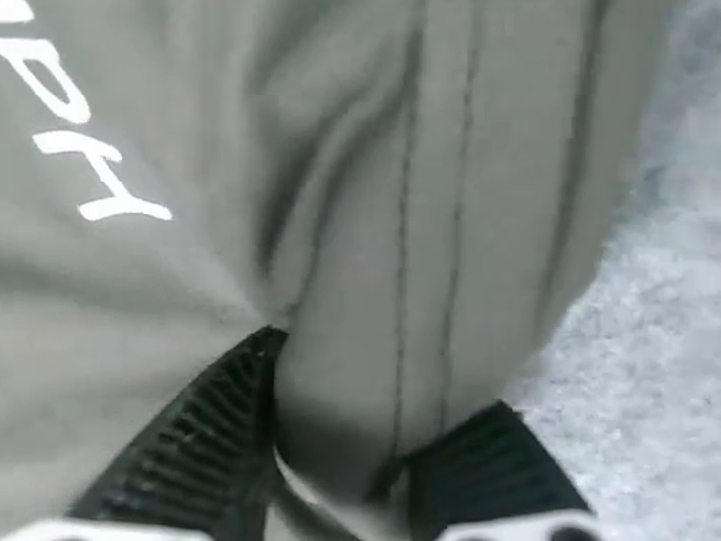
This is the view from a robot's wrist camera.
> The point at column 687, row 315 is how far from the camera?
127 mm
> Estimate depth: the point at column 679, row 240.
117 mm
> Less than 80 mm from the camera: is that where the point at column 218, row 380 is? True or false?
false
